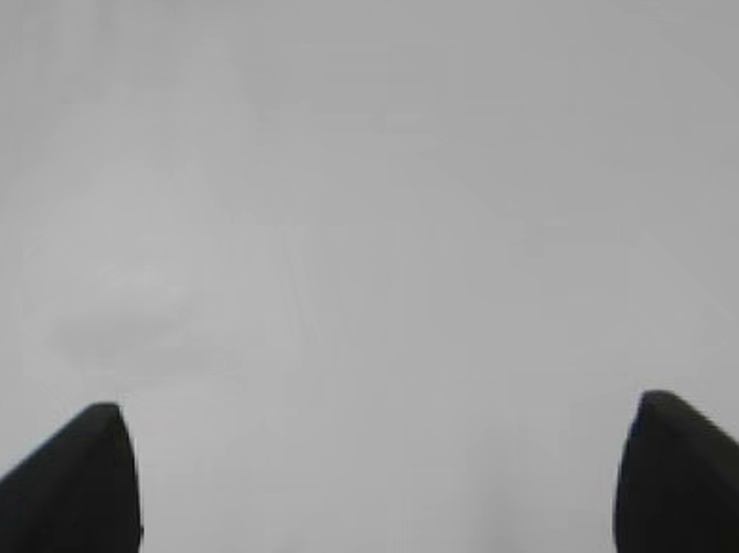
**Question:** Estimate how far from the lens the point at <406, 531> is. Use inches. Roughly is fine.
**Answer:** 12 inches or so.

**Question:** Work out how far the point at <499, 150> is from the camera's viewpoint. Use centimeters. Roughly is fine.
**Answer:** Looks like 34 centimeters.

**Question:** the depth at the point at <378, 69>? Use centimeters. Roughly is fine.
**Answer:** 35 centimeters from the camera.

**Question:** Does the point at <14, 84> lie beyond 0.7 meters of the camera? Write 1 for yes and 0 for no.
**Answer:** 0

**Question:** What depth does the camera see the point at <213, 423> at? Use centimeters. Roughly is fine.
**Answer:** Depth: 32 centimeters.

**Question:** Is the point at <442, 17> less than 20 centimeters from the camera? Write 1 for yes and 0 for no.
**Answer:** 0

